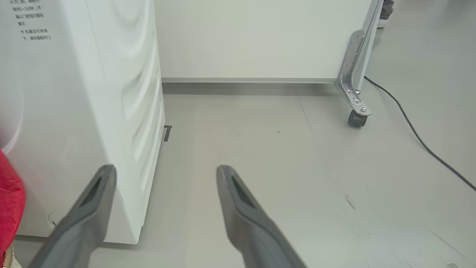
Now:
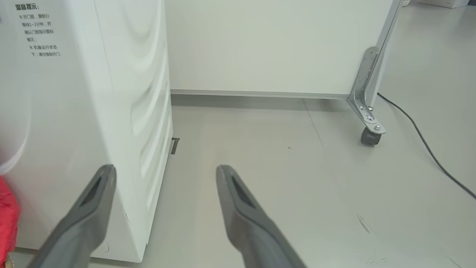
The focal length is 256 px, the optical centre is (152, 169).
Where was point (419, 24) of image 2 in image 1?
[406, 8]
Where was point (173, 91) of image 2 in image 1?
[163, 79]
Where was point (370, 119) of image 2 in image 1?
[357, 102]
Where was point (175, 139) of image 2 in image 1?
[167, 126]
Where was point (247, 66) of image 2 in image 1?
[236, 52]
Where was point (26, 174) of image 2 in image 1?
[22, 156]
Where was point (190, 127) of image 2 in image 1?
[181, 115]
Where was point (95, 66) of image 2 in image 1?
[85, 49]
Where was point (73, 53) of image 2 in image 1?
[64, 36]
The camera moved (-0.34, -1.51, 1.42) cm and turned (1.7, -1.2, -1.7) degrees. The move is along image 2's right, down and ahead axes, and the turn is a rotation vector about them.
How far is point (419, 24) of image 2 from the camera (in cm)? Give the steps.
Same point in image 1: (406, 8)
Lens distortion: too large to triangulate
Depth ≈ 153.3 cm
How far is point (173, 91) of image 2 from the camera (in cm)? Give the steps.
Same point in image 1: (163, 79)
Lens distortion: small
Without the rotation = (163, 79) rotated by (-1.7, 1.2, 1.7) degrees = (171, 88)
Parallax in y = 88 - 91 = -3 px, too small to triangulate
Depth ≈ 90.3 cm
